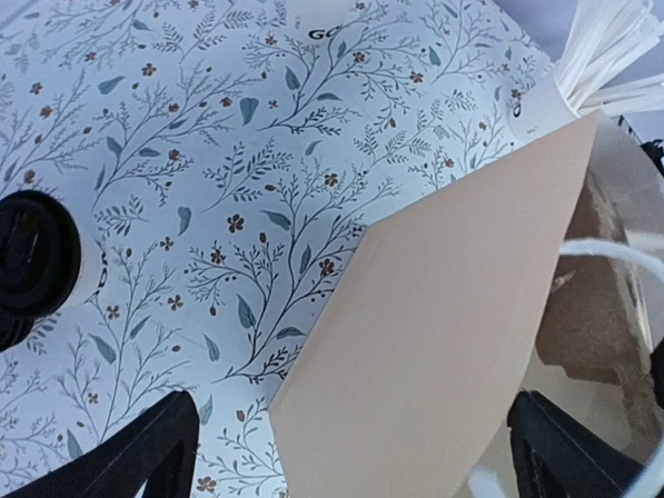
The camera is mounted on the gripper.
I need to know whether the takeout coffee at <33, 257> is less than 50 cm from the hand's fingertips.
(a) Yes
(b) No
(a) Yes
